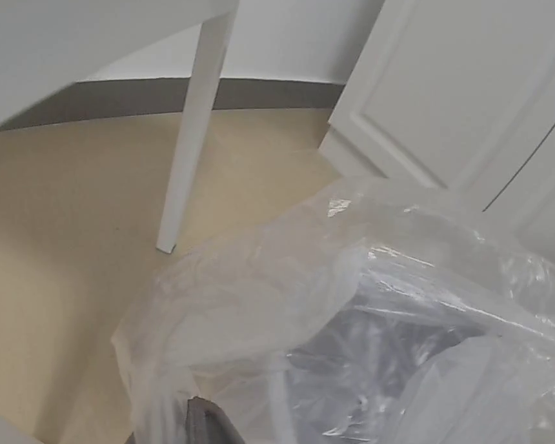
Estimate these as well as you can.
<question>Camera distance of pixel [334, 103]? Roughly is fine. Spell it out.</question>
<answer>One hundred fifteen centimetres</answer>
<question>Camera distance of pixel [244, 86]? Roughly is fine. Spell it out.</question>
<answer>Eighty-six centimetres</answer>
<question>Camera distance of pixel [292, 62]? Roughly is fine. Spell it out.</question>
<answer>Ninety centimetres</answer>
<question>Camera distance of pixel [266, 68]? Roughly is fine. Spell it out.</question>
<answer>Eighty-six centimetres</answer>
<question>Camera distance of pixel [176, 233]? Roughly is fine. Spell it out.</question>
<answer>Forty-eight centimetres</answer>
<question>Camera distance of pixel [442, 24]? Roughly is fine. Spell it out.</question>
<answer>Fifty-seven centimetres</answer>
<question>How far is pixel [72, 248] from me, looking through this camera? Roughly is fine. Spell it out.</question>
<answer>Forty-two centimetres</answer>
